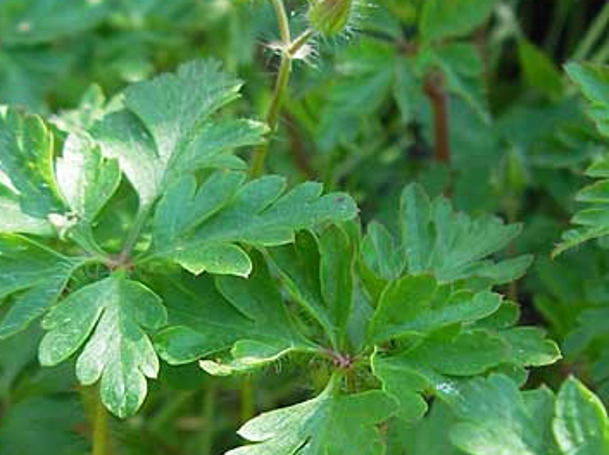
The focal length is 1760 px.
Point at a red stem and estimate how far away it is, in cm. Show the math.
Position in the image: (439, 116)
Endpoints: (433, 73), (445, 164)
Apparent size = √((445 - 433)² + (164 - 73)²) = 92 px
Real size ≈ 1.5 cm
Distance = focal length · real size / apparent size = 1760 · 1.5 / 92 = 28.7 cm
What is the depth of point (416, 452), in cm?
23.2
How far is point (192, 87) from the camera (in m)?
0.23
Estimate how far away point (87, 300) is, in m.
0.21
